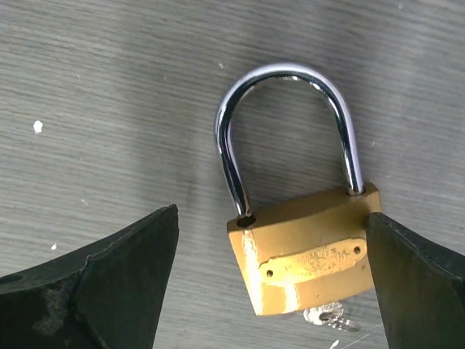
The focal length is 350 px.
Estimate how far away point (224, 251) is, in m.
0.173
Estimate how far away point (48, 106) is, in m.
0.142
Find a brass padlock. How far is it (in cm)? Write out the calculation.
Location: (297, 240)
Edge pixels: (262, 67), (329, 302)
Span in pixels = √((329 − 262)² + (302 − 67)²) = 244 px
Actual span ≈ 10.7 cm
Distance from the camera = focal length × actual span ÷ span in pixels = 350 × 10.7 ÷ 244 = 15.3 cm
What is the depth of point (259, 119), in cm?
14.5
